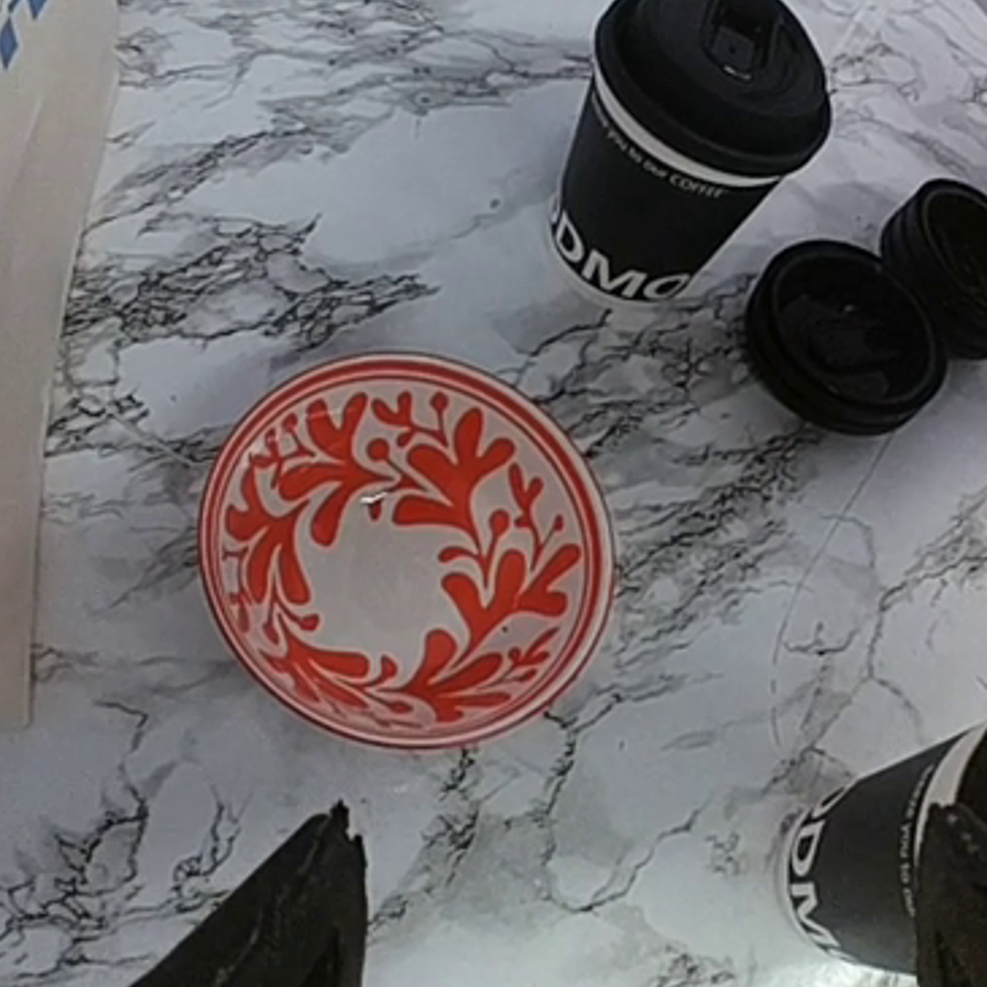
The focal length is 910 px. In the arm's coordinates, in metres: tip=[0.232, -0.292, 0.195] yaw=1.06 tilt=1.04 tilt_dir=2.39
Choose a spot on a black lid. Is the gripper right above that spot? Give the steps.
Black lid: pixel (707, 58)
Where the gripper would land: (410, 884)
Gap right in the image ≈ 0.053 m
Gap up in the image ≈ 0.242 m
Image right, in the arm's axes = (cos(yaw), sin(yaw)) = (cos(1.06), sin(1.06)) = (0.489, 0.872)
Image up, in the arm's axes = (-sin(yaw), cos(yaw)) = (-0.872, 0.489)
Move = gap right × image right + gap up × image up = 0.053 × (0.489, 0.872) + 0.242 × (-0.872, 0.489) = (-0.185, 0.165) m
Goal = tip + move = (0.232, -0.292) + (-0.185, 0.165) = (0.047, -0.127) m
Length of the move = √((-0.185)² + 0.165²) = 0.248 m
Lined up (within 0.02 m)? 0.248 ≥ 0.02, so no
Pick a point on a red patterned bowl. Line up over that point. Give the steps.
Red patterned bowl: pixel (406, 539)
Where the gripper would land: (410, 884)
Gap right in the image ≈ -0.010 m
Gap up in the image ≈ 0.107 m
Image right, in the arm's axes = (cos(yaw), sin(yaw)) = (cos(1.06), sin(1.06)) = (0.489, 0.872)
Image up, in the arm's axes = (-sin(yaw), cos(yaw)) = (-0.872, 0.489)
Move = gap right × image right + gap up × image up = -0.010 × (0.489, 0.872) + 0.107 × (-0.872, 0.489) = (-0.098, 0.044) m
Goal = tip + move = (0.232, -0.292) + (-0.098, 0.044) = (0.134, -0.248) m
Length of the move = √((-0.098)² + 0.044²) = 0.107 m
Lined up before moving (within 0.02 m)? 0.107 ≥ 0.02, so no
